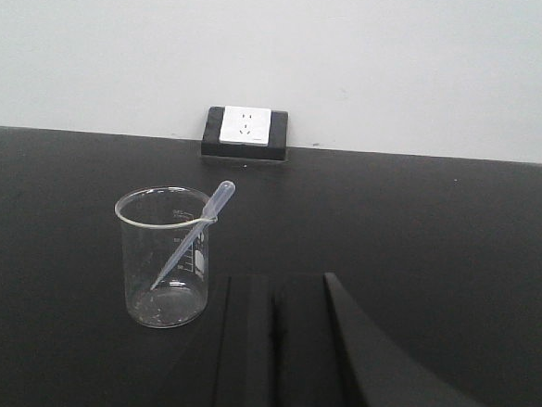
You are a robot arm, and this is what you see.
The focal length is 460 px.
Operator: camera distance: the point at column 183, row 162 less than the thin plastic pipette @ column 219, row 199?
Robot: no
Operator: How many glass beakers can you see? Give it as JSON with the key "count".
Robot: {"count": 1}
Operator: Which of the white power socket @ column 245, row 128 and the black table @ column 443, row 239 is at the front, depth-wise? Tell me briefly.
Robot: The black table, it seems.
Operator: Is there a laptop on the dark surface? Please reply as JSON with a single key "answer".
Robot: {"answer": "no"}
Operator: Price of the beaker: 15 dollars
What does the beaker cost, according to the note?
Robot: 15 dollars
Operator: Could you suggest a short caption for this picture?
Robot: Pipette resting in a clear beaker
